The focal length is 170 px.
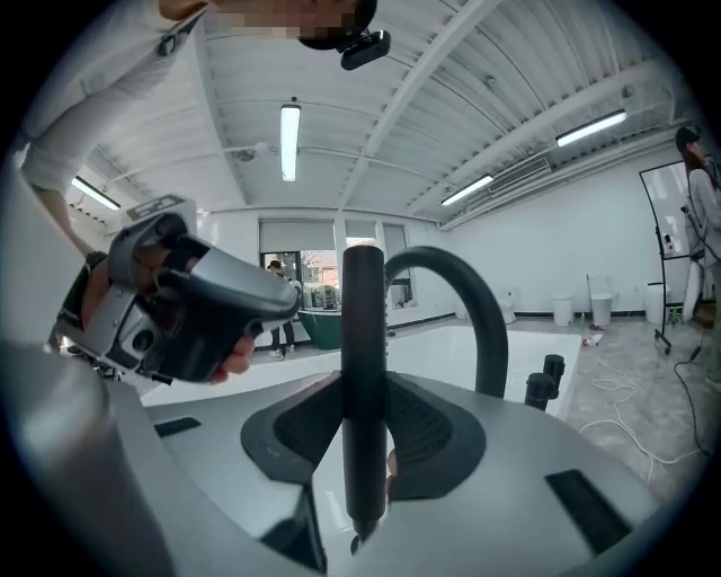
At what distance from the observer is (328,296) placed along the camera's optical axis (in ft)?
11.195

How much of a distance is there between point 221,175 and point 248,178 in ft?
1.363

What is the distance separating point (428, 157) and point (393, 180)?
29.51 inches

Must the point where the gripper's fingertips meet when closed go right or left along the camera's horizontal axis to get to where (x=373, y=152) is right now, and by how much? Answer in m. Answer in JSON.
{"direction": "right", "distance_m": 0.124}

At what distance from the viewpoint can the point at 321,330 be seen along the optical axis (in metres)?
2.589

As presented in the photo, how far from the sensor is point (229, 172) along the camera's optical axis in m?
1.639

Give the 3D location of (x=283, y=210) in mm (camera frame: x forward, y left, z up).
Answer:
(2923, 1559, 1532)

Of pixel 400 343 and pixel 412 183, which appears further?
pixel 412 183

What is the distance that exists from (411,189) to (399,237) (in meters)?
1.206

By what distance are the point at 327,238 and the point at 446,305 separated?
3367mm

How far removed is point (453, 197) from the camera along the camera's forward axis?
2.741 meters

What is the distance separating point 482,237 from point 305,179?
3.846m

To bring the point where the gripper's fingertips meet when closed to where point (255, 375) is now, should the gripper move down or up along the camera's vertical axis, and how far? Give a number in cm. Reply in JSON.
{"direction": "down", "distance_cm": 30.4}

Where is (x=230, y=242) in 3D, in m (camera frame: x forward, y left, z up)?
(2.577, 2.441, 0.854)

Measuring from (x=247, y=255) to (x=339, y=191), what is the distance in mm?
2062

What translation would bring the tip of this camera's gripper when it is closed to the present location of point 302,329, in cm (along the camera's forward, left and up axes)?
(293.6, 115.2, -69.8)

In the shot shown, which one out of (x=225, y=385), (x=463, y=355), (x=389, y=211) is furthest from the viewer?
(x=389, y=211)

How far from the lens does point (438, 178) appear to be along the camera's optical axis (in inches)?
95.83

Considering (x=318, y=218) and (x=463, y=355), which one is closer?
(x=463, y=355)

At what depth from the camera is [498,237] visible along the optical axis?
302.6 cm

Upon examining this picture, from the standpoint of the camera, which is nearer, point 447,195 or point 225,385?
point 225,385

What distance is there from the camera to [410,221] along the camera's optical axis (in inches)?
159.37

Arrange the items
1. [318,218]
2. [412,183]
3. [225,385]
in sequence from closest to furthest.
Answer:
[225,385] < [412,183] < [318,218]

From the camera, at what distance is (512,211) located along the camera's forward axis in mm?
2662

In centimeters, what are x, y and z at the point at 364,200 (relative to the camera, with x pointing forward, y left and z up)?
(326.3, -0.3, 184.6)

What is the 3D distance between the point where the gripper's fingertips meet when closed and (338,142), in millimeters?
2595

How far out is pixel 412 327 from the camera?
3.627 metres
